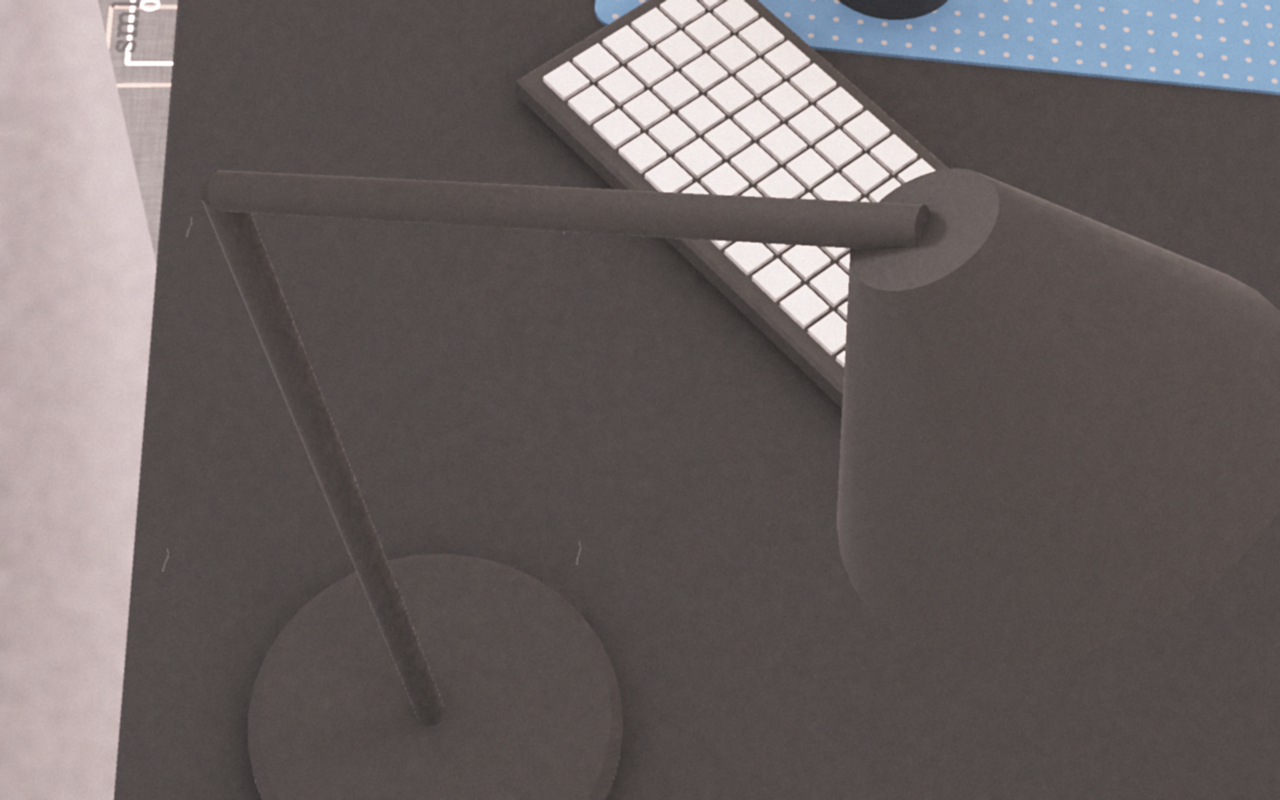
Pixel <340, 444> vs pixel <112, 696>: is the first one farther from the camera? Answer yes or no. No
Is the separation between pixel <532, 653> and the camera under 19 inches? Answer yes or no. No
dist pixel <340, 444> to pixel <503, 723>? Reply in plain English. Roughly 7.9 inches in a straight line.
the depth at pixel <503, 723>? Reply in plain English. It's 35.6 inches away.
